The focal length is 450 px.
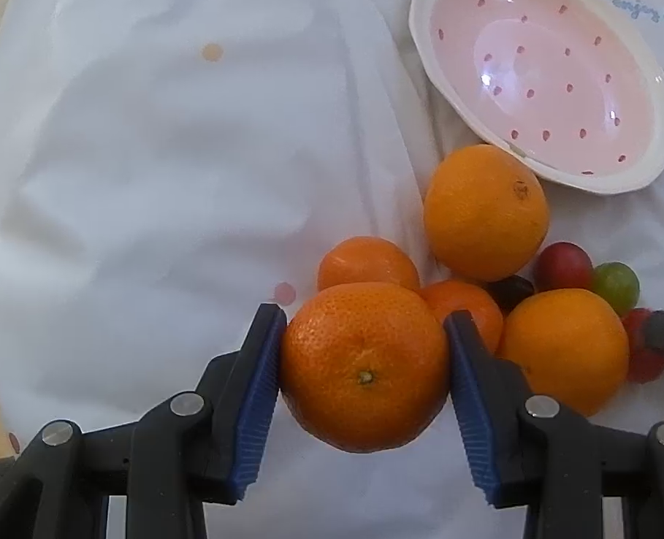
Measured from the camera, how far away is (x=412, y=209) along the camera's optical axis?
0.699 ft

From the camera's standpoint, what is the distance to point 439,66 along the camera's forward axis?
22.1cm

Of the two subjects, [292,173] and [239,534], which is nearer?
[239,534]

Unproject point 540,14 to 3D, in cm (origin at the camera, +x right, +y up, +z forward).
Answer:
(15.5, 18.6, 26.8)

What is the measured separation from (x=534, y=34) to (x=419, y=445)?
276 mm

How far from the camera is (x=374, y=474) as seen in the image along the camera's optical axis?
17.4 centimetres

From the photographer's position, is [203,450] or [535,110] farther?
[535,110]

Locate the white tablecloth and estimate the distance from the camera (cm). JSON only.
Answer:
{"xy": [184, 147], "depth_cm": 19.6}

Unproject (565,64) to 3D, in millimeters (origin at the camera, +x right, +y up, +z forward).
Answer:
(164, 140, 262)

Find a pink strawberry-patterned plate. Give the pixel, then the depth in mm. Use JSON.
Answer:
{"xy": [419, 18], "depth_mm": 228}

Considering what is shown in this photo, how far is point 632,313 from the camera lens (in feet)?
0.631

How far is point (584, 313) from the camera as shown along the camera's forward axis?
0.165 meters

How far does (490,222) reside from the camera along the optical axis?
178 millimetres

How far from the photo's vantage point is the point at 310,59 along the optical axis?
0.217 meters

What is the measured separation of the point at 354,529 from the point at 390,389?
0.105 metres

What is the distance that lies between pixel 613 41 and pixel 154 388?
368 millimetres

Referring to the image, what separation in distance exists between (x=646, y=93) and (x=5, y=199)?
41.5cm

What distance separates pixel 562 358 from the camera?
6.43 inches

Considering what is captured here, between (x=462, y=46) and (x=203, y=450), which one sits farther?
(x=462, y=46)

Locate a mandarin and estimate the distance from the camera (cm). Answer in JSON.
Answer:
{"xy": [367, 369], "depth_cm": 9.9}
